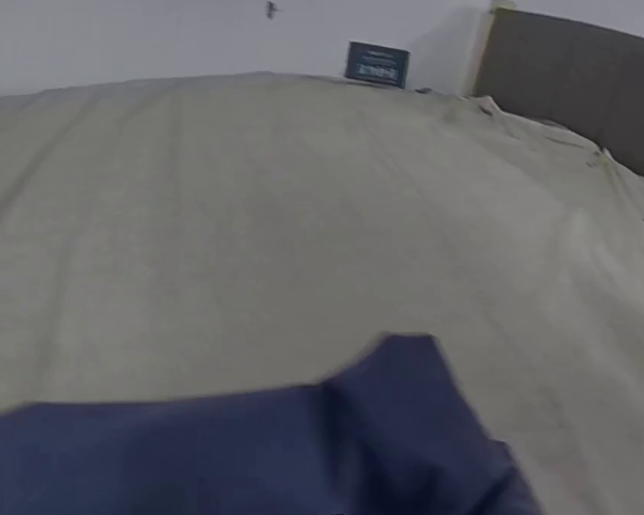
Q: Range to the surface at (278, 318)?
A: roughly 233 mm
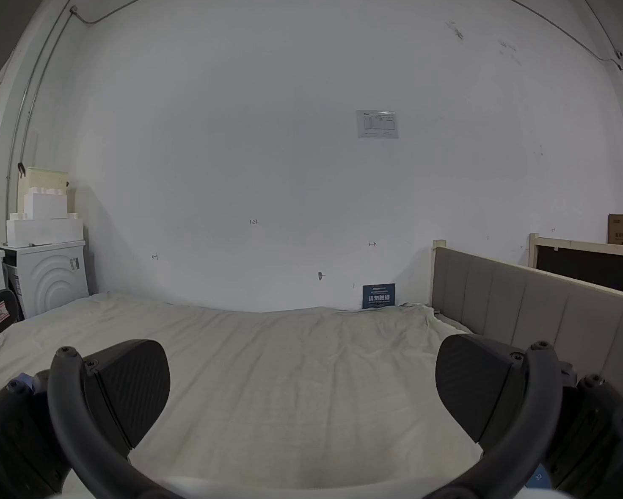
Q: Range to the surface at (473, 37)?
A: roughly 1006 mm
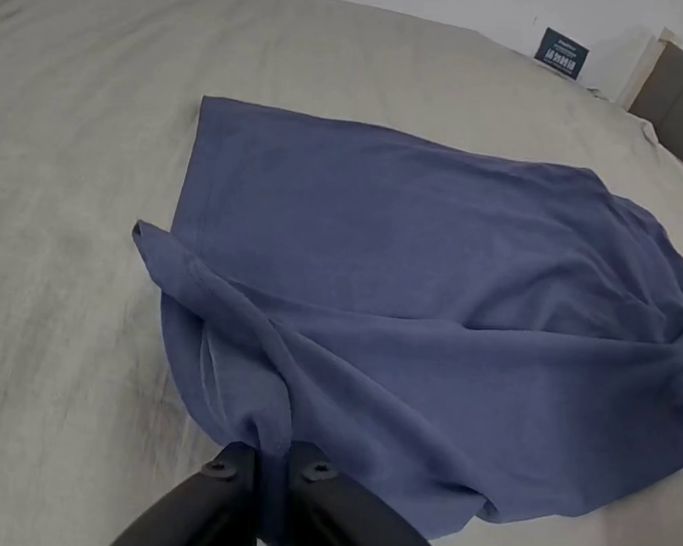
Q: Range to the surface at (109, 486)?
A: roughly 137 mm
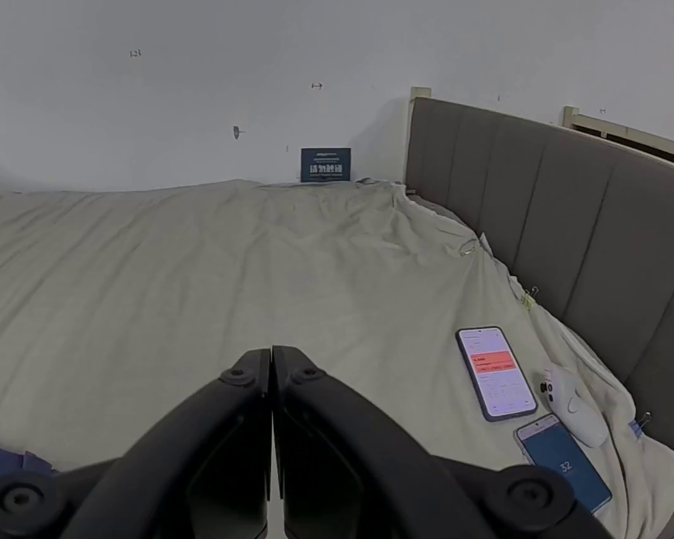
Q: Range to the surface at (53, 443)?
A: roughly 302 mm
